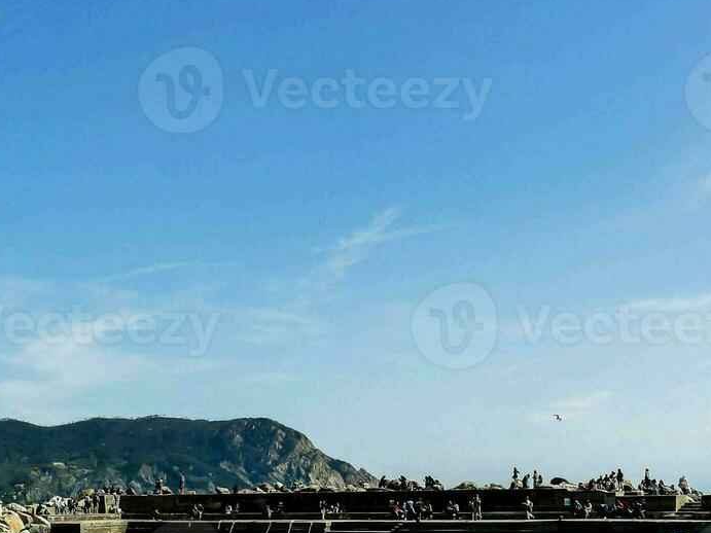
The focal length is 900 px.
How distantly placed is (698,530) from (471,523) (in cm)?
1336

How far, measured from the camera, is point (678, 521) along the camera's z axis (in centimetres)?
5423

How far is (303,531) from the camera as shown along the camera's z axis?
6303cm

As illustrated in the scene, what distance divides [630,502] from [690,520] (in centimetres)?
623

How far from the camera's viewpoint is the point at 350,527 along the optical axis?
6235cm

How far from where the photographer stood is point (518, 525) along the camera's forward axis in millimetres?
57472

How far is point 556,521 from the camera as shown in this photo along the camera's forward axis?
186 ft

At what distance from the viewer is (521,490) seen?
64.2m

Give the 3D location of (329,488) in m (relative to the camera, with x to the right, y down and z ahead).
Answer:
(-2.22, 18.97, 75.19)

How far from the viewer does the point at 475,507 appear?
61.4 meters

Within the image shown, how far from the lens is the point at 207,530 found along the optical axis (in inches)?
2602

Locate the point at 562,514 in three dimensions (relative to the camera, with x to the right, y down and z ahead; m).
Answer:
(13.46, 16.50, 59.70)

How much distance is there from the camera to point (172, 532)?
66788mm

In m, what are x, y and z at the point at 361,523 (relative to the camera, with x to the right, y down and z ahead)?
(0.40, 18.20, 62.35)
